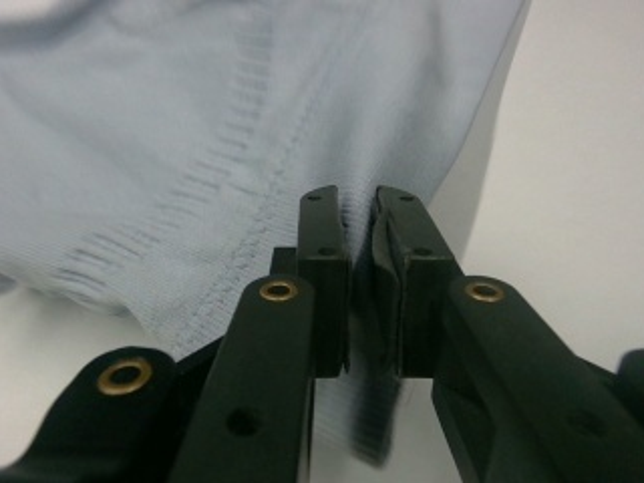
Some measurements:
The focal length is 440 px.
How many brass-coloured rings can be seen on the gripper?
There are three brass-coloured rings.
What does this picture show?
A dark robotic gripper is pinching a piece of light blue knitted fabric above a pale surface.
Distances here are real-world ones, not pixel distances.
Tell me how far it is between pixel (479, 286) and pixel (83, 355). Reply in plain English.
Somewhere around 134 mm.
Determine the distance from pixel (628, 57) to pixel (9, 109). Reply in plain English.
260 mm or so.
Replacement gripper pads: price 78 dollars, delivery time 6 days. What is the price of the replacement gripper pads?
78 dollars
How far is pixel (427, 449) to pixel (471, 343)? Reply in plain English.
I get 67 mm.
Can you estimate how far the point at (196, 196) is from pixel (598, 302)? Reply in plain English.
Approximately 136 mm.
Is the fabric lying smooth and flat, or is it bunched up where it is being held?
It is bunched up where it is being held.
